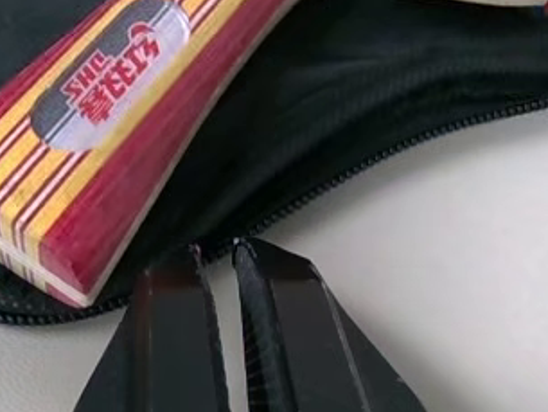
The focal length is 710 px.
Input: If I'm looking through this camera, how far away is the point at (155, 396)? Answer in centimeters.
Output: 6.6 centimetres or so.
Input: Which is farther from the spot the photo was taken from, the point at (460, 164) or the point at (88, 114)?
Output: The point at (460, 164) is deeper.
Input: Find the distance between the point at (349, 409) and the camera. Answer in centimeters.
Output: About 6.7 centimetres.
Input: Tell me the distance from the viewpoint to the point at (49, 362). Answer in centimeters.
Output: I'd estimate 11.2 centimetres.
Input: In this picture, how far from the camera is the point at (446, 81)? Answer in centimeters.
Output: Around 12.4 centimetres.
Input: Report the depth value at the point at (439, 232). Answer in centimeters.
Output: It's 12.6 centimetres away.
